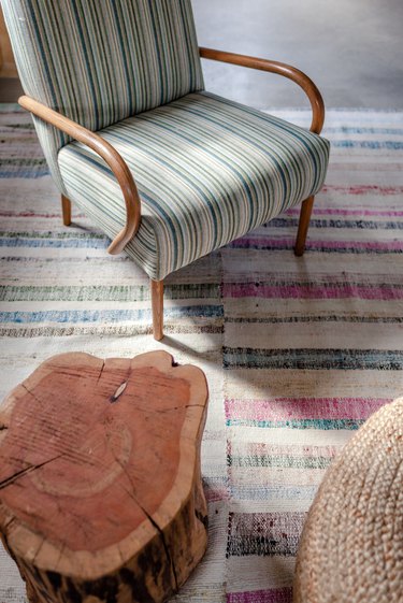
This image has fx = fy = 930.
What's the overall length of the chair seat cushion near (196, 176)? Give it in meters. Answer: Looks like 0.626 m.
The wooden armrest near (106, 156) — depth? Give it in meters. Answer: Close to 2.048 m.
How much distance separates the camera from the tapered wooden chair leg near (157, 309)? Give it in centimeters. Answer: Close to 227.8 cm.
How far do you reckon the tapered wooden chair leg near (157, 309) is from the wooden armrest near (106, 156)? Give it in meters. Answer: 0.422 m
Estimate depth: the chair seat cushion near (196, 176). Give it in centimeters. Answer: Close to 217.5 cm.
